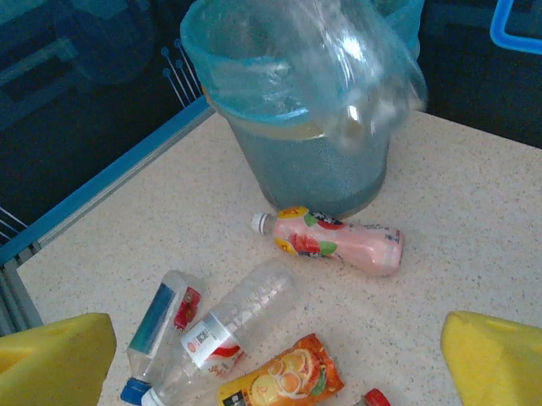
Operator: how far ahead of the gripper tips is the pink bottle along its axis
Report lengths in inches.
Robot: 12.2 in
Operator: left or right for the pink bottle
Robot: right
